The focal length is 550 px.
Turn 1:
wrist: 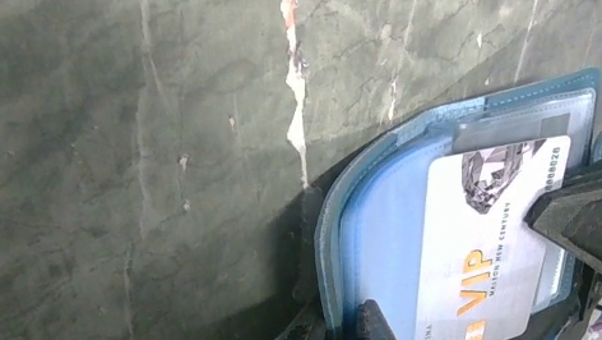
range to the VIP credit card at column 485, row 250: 18.8 cm
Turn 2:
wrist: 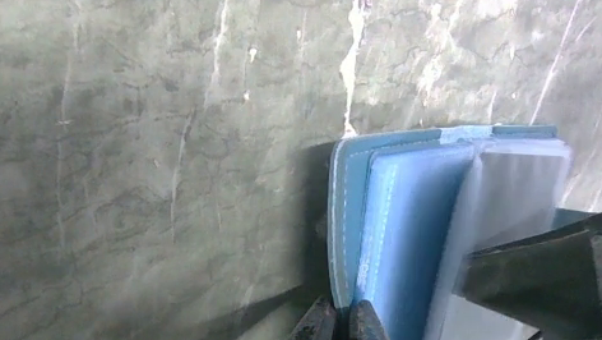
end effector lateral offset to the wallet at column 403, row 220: Right 1.6 cm
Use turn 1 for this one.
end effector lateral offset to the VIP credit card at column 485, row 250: Right 4.5 cm
